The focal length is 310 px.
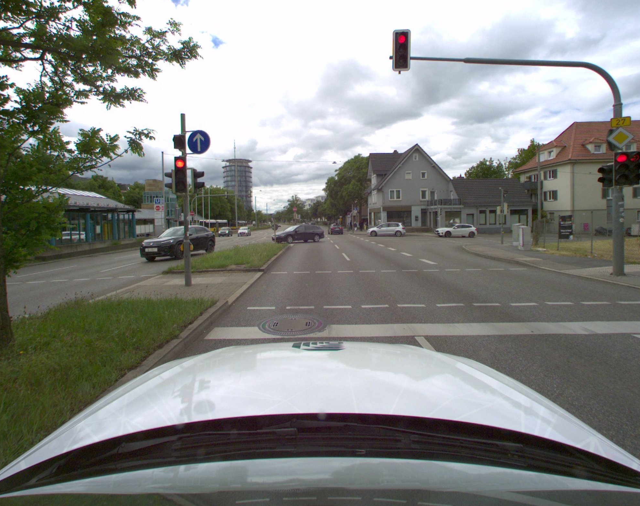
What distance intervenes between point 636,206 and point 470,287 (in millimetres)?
49182

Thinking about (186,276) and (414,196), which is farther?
(414,196)

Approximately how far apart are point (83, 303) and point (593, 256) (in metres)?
15.3

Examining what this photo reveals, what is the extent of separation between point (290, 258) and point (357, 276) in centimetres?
541

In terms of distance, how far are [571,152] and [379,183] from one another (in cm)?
2445

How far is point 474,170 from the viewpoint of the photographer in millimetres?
51741

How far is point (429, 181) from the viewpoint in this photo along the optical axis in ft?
142

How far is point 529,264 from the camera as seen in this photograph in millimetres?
11034

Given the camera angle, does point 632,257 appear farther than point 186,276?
Yes

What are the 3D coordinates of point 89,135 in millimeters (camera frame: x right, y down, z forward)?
(-3047, -1527, 3943)

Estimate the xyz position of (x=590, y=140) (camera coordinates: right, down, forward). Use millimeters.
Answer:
(34853, -14409, 39933)

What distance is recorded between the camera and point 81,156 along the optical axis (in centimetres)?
334

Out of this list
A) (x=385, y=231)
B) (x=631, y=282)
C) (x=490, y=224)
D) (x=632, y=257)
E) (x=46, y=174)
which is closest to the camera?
(x=46, y=174)

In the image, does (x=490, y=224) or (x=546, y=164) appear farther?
(x=546, y=164)

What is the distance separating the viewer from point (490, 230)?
40.0 meters

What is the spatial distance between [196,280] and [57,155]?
536cm

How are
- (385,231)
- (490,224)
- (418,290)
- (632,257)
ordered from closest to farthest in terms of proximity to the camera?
(418,290)
(632,257)
(385,231)
(490,224)

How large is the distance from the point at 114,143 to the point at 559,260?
43.2 feet

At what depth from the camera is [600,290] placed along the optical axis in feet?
23.3

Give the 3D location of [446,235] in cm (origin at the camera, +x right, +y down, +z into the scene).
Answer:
(1345, -196, 3375)

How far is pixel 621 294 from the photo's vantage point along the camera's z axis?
263 inches

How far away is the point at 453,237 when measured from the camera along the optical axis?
34.0 m

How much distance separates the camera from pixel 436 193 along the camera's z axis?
143ft
